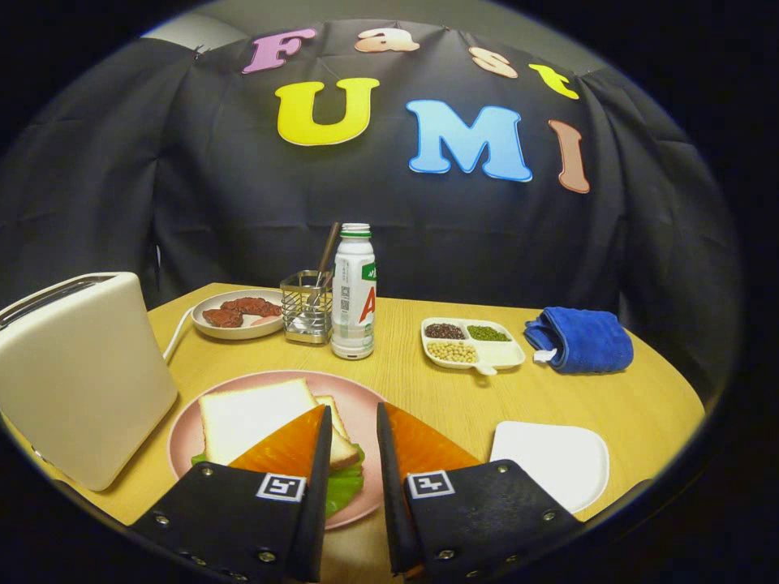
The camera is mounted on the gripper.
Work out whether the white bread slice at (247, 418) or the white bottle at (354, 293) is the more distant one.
The white bottle
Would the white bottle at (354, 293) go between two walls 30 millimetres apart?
No
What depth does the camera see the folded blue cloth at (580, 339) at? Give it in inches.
11.7 inches
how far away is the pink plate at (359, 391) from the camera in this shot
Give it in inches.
10.5 inches
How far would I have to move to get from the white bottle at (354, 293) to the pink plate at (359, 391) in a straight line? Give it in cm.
14.0 centimetres
